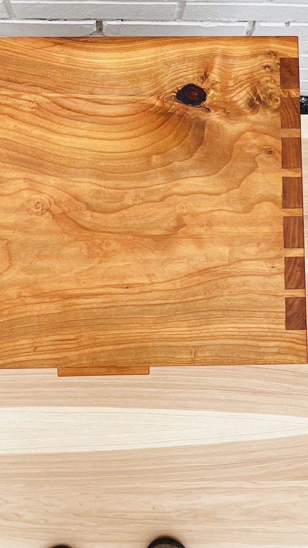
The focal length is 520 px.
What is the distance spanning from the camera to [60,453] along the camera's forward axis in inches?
42.6

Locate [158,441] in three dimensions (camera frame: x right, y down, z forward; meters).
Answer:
(0.01, 0.34, 1.10)

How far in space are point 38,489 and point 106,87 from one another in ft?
2.70

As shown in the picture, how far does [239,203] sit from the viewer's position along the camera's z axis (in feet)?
2.22

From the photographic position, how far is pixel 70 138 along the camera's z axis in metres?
0.64

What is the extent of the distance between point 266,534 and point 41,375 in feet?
1.84

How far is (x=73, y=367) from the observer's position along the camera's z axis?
2.21 ft

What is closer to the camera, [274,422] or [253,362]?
[253,362]

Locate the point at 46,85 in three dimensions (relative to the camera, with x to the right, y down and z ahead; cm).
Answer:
(-14, -24, 63)

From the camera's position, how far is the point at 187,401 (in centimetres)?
111

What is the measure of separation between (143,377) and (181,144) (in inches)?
23.0

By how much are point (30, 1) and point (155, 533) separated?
104 centimetres

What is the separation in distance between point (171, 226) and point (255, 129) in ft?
0.55

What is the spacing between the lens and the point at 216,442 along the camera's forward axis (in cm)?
112

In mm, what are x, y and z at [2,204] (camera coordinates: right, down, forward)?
(-195, -90, 644)

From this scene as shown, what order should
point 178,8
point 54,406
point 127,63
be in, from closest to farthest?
point 127,63 → point 178,8 → point 54,406

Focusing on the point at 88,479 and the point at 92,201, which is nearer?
the point at 92,201

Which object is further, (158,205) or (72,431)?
(72,431)

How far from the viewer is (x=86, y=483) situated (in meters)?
1.10

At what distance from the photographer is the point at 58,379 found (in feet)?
3.53

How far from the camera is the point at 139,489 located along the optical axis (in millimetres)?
1111

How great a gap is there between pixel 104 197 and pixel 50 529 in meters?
0.77

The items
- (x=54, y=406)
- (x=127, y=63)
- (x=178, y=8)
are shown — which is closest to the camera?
(x=127, y=63)
